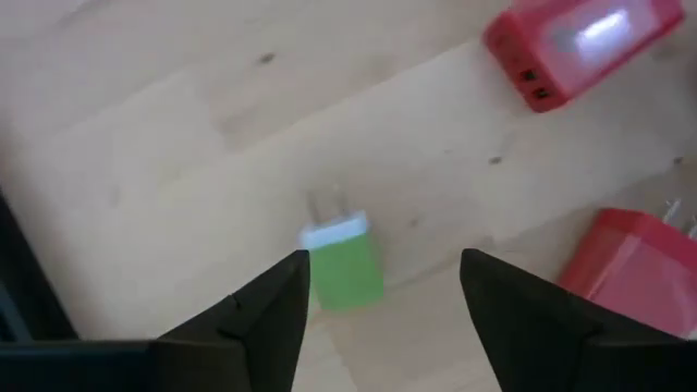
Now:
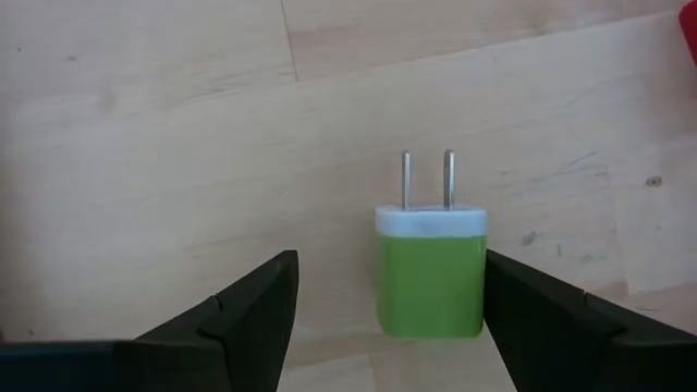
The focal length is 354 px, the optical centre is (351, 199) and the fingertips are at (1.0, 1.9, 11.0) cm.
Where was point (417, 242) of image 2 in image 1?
[327, 248]
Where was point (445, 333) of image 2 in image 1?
[363, 298]
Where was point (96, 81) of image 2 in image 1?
[103, 183]
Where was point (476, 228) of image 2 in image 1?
[358, 230]
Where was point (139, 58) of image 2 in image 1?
[126, 162]
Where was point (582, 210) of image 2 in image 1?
[447, 193]
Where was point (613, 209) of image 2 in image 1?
[470, 187]
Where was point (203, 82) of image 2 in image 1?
[170, 169]
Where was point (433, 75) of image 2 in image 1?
[320, 127]
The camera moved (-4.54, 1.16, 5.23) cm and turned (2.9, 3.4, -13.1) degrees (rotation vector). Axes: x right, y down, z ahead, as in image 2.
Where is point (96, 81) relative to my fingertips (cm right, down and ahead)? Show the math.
Same point in image 1: (103, 183)
Lens distortion: small
Corrected for the turn = (103, 183) rotated by (-2.9, -3.4, 13.1) degrees = (80, 140)
Disparity in y = 140 − 81 = 59 px
Pixels from centre = 140 − 199 = -59 px
Depth = (focal length × move down − pixels from centre × move ahead) ÷ disparity = (354 × 1.16 − (-59) × 5.23) ÷ 59 = (410.64 − (-308.57)) ÷ 59 = 719.21 ÷ 59 = 12.2 cm
Right of the camera ≈ -8.9 cm
Down from the camera ≈ -4.2 cm
Offset = (right, down, depth) − fingertips = (-8.9, -4.2, 12.2) − (1.0, 1.9, 11.0) = (-9.9, -6.1, 1.2) cm
Between the fingers? no
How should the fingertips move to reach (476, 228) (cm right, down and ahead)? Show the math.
Same point in image 1: (358, 230)
Lens distortion: small
Corrected for the turn = (358, 230) rotated by (-2.9, -3.4, 13.1) degrees = (328, 246)
Disparity in x = 328 − 476 = -148 px
Pixels from centre = 328 − 351 = -23 px
Depth = (focal length × move right − pixels from centre × move ahead) ÷ disparity = (354 × (-4.54) − (-23) × 5.23) ÷ (-148) = (-1607.16 − (-120.29)) ÷ (-148) = -1486.87 ÷ (-148) = 10.0 cm
Right of the camera = (x − centre x) × depth ÷ focal length = (476 − 351) × 10.0 ÷ 354 = 3.5 cm
Down from the camera = (y − centre y) × depth ÷ focal length = (228 − 199) × 10.0 ÷ 354 = 0.8 cm
Offset = (right, down, depth) − fingertips = (3.5, 0.8, 10.0) − (1.0, 1.9, 11.0) = (2.5, -1.1, -1.0) cm
Between the fingers? maybe
